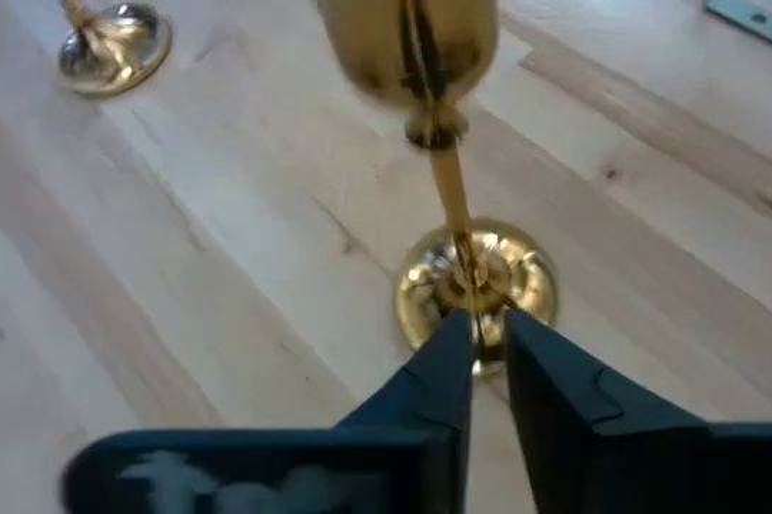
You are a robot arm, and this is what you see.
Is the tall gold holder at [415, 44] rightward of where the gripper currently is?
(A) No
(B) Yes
(A)
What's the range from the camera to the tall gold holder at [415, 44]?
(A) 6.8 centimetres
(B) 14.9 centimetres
(A)
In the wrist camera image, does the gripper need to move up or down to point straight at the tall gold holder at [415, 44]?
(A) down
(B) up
(B)
